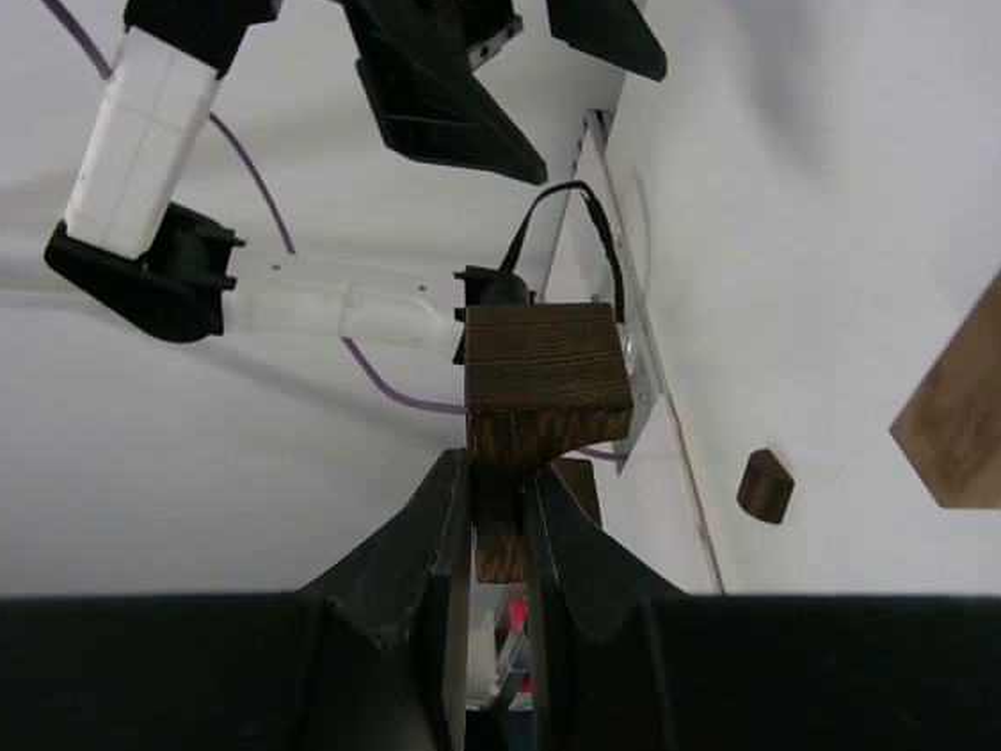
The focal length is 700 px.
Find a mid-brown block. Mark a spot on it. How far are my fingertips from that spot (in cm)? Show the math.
Where the fingertips would meet: at (494, 475), depth ~ 14.9 cm
Mid-brown block: at (978, 431), depth ~ 17.1 cm
Ahead = object depth - fingertip depth = 17.1 - 14.9 = 2.2 cm
Right of the fingertips ~ 11.9 cm
Down from the fingertips ~ -0.7 cm
Total distance = sqrt(ahead**2 + right**2 + down**2) = sqrt(2.2**2 + 11.9**2 + (-0.7)**2) = 12.1 cm
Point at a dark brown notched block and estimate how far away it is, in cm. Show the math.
Pixel: (548, 381)
Opposite edges: (467, 445), (600, 442)
Span in the image = sqrt((600 - 467)**2 + (445 - 442)**2) = 133 px
Actual span ~ 2.4 cm
Distance = focal length * actual span / span in the image = 700 * 2.4 / 133 = 12.6 cm
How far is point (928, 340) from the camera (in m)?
0.287
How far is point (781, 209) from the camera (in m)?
0.405
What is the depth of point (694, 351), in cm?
52.0
